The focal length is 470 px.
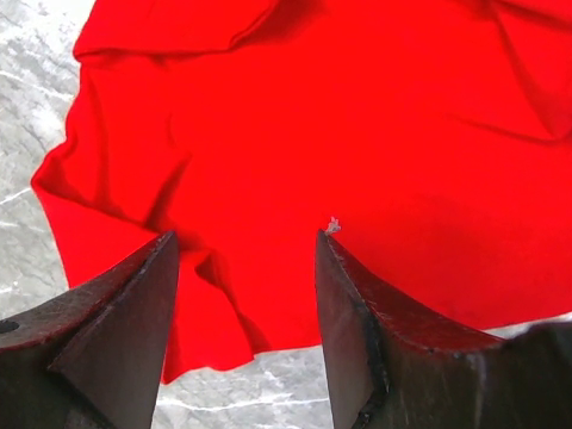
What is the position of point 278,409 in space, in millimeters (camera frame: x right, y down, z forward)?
(-5, 111, 273)

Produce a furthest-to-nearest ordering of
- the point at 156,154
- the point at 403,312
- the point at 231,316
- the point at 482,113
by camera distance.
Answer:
the point at 231,316, the point at 156,154, the point at 482,113, the point at 403,312

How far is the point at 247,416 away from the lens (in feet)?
0.906

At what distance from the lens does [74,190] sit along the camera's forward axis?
0.228 metres

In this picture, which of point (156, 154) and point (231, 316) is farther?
point (231, 316)

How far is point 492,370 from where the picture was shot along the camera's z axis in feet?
0.139

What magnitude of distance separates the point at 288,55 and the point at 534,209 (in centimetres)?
13.2

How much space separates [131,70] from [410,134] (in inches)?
5.27

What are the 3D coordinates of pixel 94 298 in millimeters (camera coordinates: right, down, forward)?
(-38, 16, 91)

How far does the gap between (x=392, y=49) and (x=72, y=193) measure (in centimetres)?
16.7

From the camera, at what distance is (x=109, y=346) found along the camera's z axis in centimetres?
8.4

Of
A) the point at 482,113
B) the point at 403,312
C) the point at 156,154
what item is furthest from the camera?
the point at 156,154

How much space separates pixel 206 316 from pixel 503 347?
0.216 meters

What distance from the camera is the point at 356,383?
3.33 inches

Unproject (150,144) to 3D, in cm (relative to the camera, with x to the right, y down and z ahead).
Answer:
(-6.6, -3.4, 22.4)

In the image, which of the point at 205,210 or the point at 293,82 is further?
the point at 205,210

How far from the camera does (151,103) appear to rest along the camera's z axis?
21.9 cm

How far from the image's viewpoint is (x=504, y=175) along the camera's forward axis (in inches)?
8.50

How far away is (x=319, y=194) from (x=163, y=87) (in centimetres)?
9.1

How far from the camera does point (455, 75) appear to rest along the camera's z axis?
0.663 ft

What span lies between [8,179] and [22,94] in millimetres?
47

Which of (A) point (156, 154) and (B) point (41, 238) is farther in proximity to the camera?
(B) point (41, 238)

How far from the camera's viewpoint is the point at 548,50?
18.2 cm
